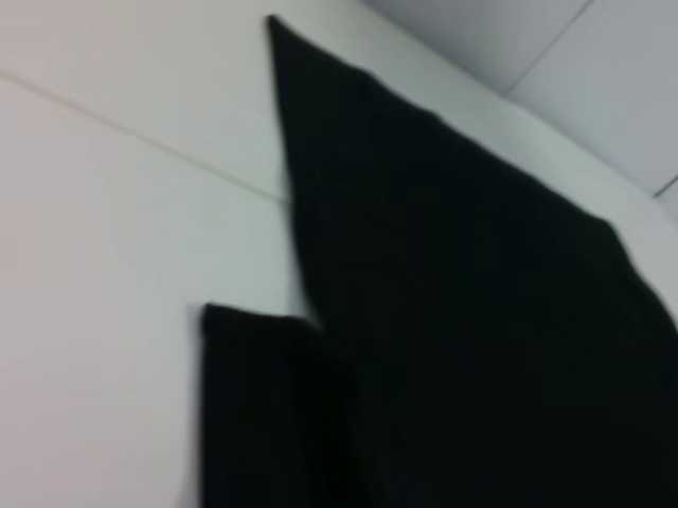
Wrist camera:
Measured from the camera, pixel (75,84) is 36.8cm away.
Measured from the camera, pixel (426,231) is 52.2cm away.
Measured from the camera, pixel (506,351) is 46.5cm away.
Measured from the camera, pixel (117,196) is 32.9cm away.
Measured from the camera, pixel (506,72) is 103.8cm away.
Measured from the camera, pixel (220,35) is 53.6cm away.
